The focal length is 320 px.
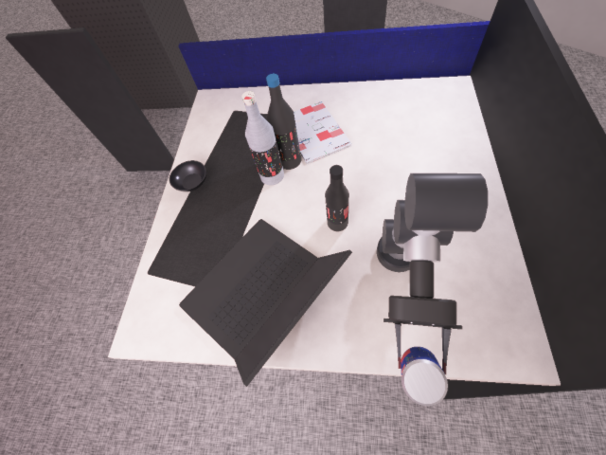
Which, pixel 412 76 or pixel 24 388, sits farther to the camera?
pixel 24 388

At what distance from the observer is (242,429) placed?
1.457 meters

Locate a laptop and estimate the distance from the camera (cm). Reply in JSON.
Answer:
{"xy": [258, 295], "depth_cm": 81.0}

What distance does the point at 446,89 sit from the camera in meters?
1.118

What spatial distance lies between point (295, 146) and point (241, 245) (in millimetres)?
331

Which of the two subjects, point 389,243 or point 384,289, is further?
point 384,289

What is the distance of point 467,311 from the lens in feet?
2.459

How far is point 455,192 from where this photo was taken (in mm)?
408

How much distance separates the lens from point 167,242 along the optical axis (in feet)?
3.061

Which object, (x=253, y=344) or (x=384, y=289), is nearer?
(x=253, y=344)

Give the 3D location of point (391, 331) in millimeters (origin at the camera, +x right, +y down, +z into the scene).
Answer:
(207, 243, 746)

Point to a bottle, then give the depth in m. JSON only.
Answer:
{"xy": [262, 143], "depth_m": 0.838}

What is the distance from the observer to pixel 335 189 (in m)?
0.740

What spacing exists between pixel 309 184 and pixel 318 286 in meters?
0.426

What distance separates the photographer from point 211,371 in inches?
62.84

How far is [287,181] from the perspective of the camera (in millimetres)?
995

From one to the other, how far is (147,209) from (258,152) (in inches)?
62.29

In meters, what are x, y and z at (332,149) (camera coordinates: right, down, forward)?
(0.096, -0.251, 1.026)

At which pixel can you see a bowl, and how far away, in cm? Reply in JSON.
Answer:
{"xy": [187, 175], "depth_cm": 104.5}

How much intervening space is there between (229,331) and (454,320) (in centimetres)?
50.6
